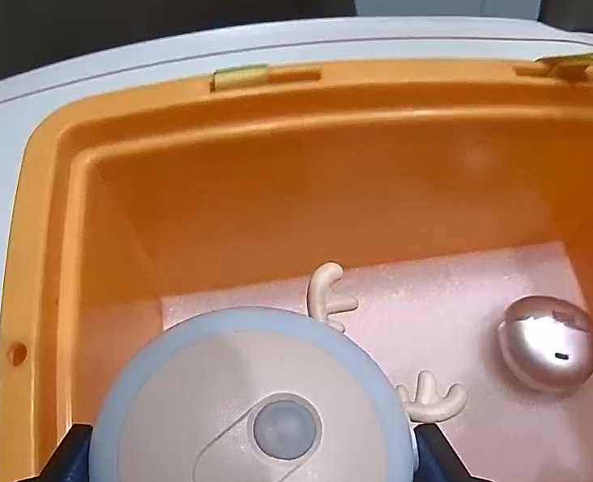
In terms of distance to the camera, between the open orange bin @ (43, 272) and point (409, 87) the larger belongs to point (409, 87).
The z-distance from the camera to point (37, 66) is 42 cm.
The actual distance between point (409, 87) and the open orange bin @ (43, 272) is close to 14 cm.
From where the picture was taken, point (490, 5) is about 86 cm away.
In this image, the depth of point (285, 297) is roughly 27 cm.
